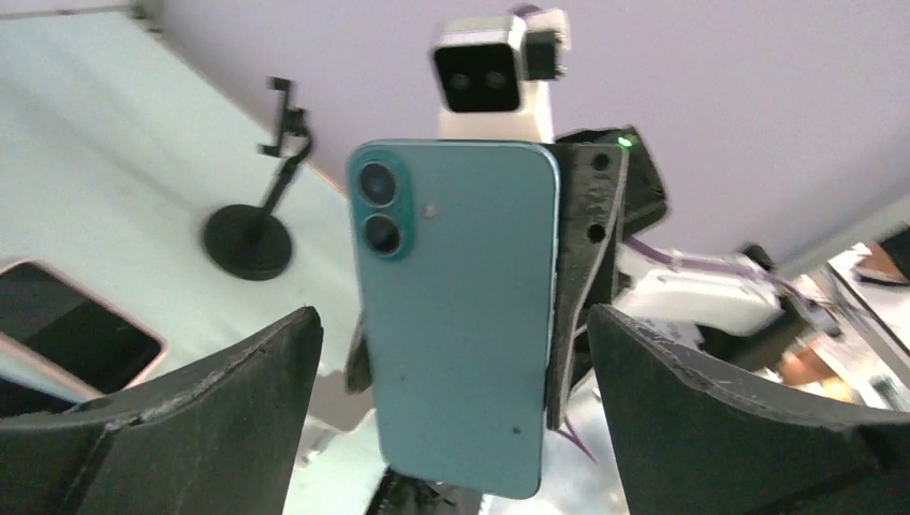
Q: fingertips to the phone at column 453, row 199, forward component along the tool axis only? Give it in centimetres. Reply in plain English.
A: Roughly 2.6 centimetres ahead of the tips.
